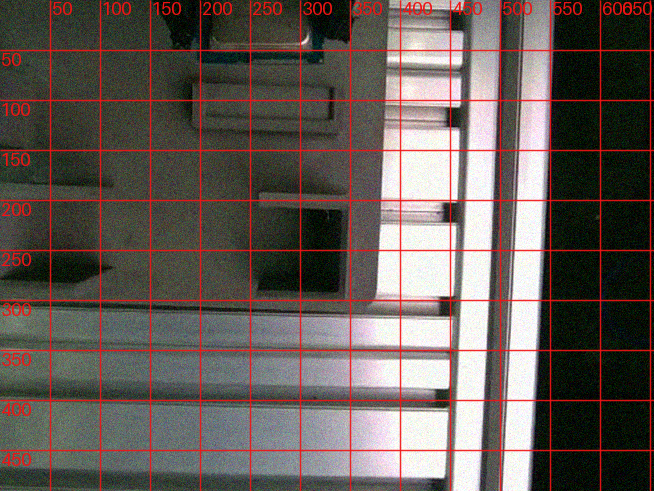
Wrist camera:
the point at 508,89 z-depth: 22.4cm
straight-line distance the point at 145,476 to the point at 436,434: 12.8cm
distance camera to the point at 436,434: 23.3cm
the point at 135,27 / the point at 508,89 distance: 15.6cm
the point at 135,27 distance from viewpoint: 20.1cm
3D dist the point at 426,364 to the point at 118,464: 14.0cm
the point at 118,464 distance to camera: 22.4cm
